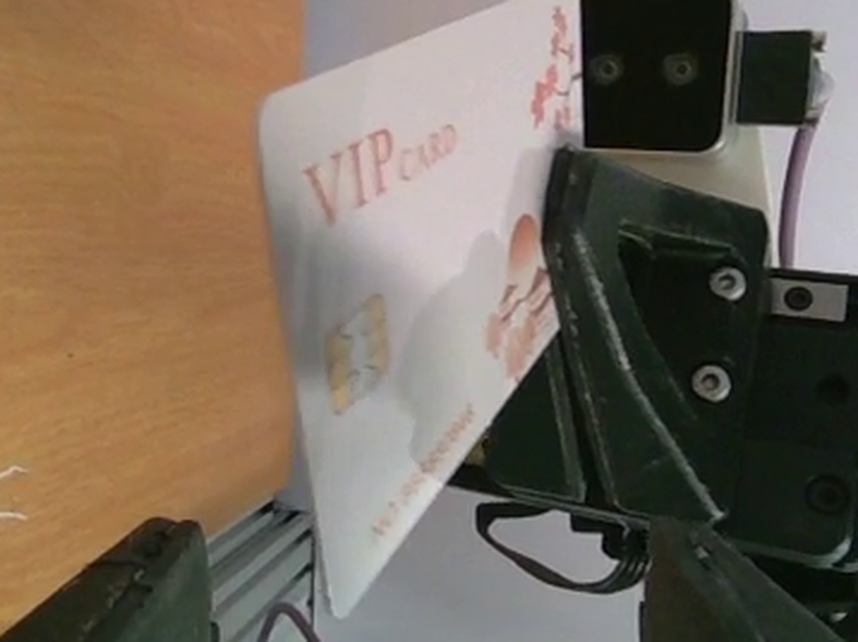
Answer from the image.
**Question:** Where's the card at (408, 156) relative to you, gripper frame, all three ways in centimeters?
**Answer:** left by 0.2, then up by 3.7, then forward by 2.2

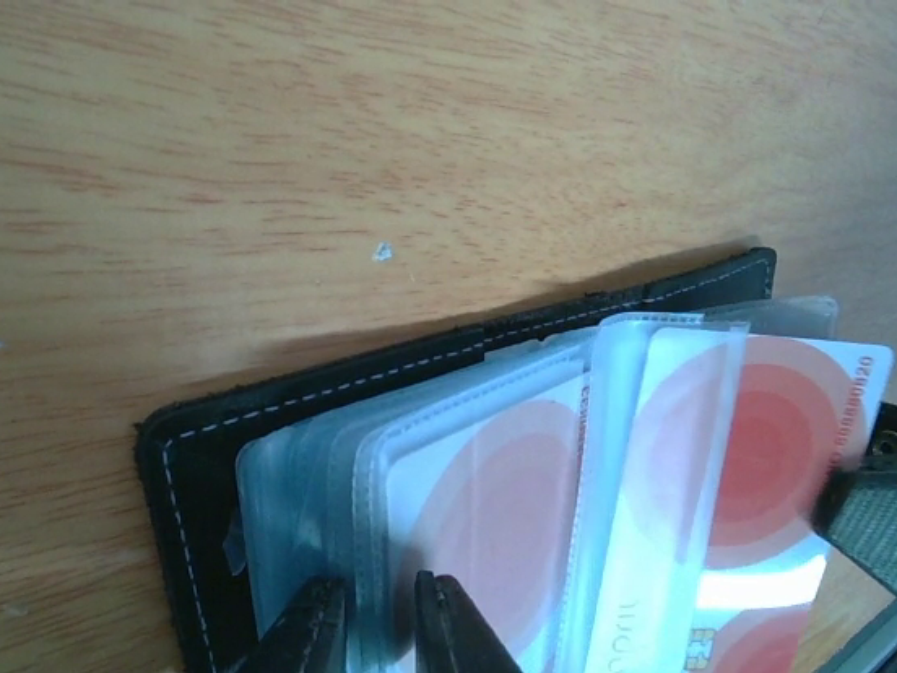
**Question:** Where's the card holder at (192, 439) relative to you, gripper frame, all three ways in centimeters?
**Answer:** left by 2.4, then up by 3.1, then back by 0.2

